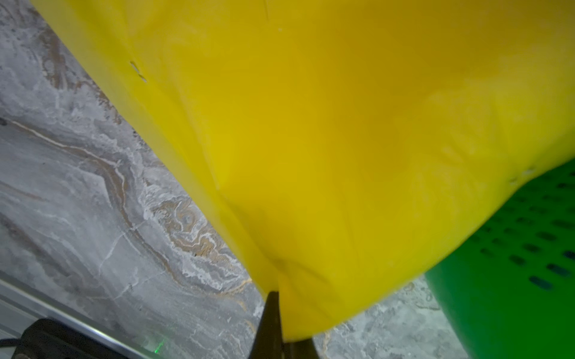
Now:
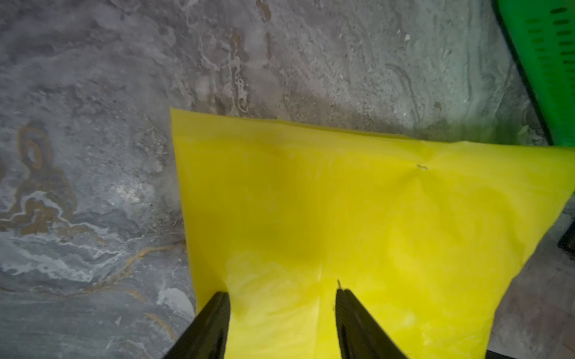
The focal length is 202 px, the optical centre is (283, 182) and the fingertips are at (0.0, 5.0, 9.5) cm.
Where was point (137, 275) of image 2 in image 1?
[246, 293]
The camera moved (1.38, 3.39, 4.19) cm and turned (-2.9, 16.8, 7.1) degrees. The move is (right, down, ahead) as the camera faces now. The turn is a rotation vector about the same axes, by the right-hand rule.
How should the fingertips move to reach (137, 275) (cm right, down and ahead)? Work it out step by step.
Match in image 1: (246, 293)
Lens distortion: small
Without the rotation = (246, 293) rotated by (2.9, -16.8, -7.1) degrees = (197, 297)
Parallax in x = 197 − 137 = 60 px
Pixels from centre = 197 − 283 = -86 px
Depth = (focal length × move right − pixels from centre × move ahead) / parallax = (202 × 1.38 − (-86) × 4.19) / 60 = (278.76 − (-360.34)) / 60 = 639.1 / 60 = 10.7 cm
Right of the camera ≈ -7.7 cm
Down from the camera ≈ 4.7 cm
Offset = (right, down, depth) − fingertips = (-7.7, 4.7, 10.7) − (0.0, 5.0, 9.5) = (-7.7, -0.3, 1.2) cm
Between the fingers? no
